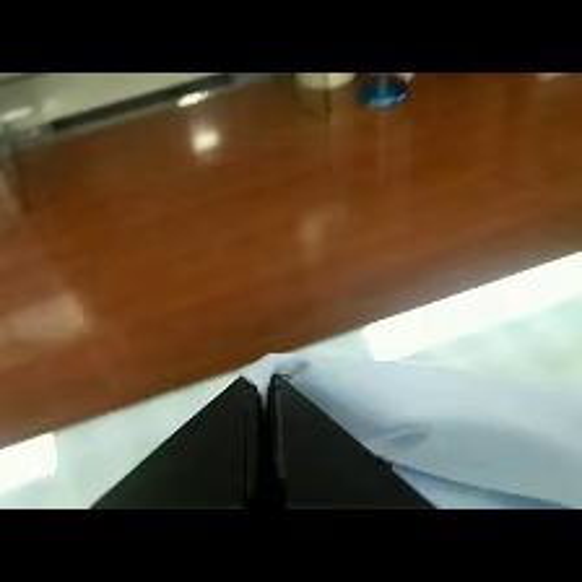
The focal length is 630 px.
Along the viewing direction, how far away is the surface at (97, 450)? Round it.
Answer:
Roughly 0.80 m
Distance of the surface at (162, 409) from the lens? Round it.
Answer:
Roughly 0.84 m
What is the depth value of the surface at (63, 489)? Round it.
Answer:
Roughly 0.77 m
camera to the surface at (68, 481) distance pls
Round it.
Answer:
Roughly 0.78 m
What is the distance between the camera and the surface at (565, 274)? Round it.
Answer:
Roughly 0.92 m
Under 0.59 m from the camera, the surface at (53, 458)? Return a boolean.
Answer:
False
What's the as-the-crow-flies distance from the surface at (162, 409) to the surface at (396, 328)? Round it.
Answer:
Roughly 0.34 m
